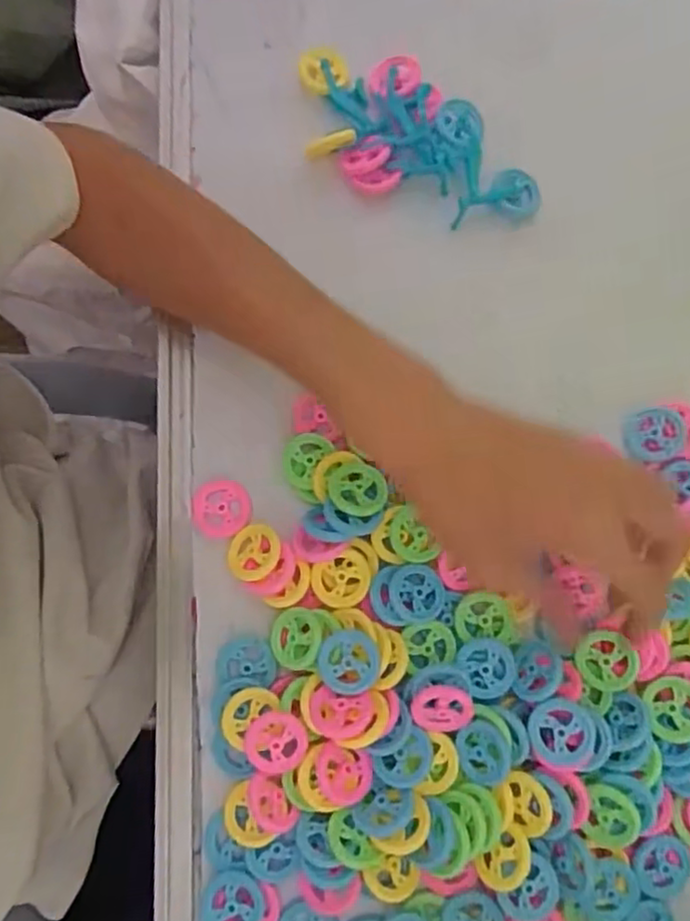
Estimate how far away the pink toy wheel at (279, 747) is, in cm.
31.7
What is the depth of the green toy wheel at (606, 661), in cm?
33.3
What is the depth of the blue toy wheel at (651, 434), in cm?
35.8
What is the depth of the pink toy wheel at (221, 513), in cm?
35.1
